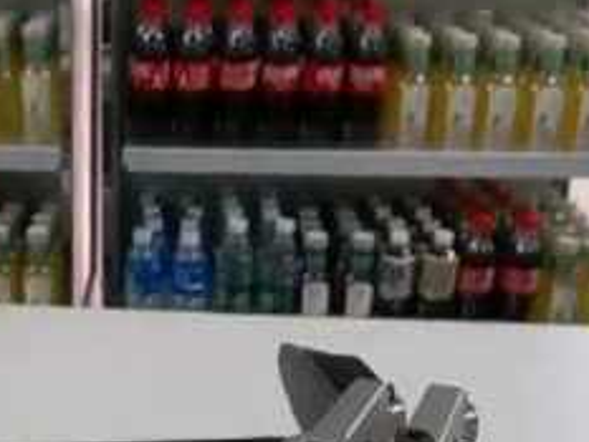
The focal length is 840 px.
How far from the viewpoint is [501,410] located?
52.0cm

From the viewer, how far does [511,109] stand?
1.447 metres

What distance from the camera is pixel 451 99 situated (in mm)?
1424

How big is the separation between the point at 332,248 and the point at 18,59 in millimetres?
632

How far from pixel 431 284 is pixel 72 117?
2.194ft

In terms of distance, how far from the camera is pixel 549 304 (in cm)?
153.4

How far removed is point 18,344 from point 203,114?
90.3cm

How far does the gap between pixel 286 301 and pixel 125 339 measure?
0.927 meters

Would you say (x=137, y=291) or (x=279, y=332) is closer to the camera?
(x=279, y=332)

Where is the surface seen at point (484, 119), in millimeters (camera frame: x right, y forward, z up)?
(299, 1447, 163)

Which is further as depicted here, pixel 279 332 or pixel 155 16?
pixel 155 16

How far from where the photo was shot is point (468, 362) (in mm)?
578

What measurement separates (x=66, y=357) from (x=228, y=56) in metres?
0.915

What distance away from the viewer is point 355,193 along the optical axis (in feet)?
5.572

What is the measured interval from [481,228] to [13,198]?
2.774 ft

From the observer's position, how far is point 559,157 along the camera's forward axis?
1.459 meters

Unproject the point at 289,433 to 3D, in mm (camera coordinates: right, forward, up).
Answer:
(-4, 471, -118)

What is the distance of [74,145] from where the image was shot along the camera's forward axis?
4.103ft

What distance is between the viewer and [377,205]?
163.0cm

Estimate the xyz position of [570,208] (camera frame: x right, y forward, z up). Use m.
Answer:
(0.502, 1.682, 0.022)
